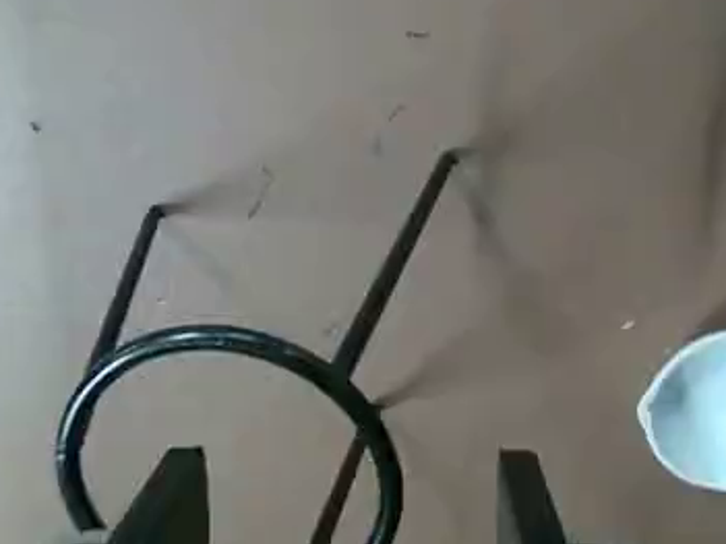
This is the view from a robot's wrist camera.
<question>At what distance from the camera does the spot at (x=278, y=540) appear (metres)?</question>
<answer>~0.362 metres</answer>
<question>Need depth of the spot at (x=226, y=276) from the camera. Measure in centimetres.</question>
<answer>~30.9 centimetres</answer>
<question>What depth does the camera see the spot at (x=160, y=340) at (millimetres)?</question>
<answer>~184 millimetres</answer>
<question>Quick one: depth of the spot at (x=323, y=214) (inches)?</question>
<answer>~11.5 inches</answer>
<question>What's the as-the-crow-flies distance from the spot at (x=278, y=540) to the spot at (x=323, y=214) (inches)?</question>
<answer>~6.1 inches</answer>
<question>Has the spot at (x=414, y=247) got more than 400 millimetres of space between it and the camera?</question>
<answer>No</answer>
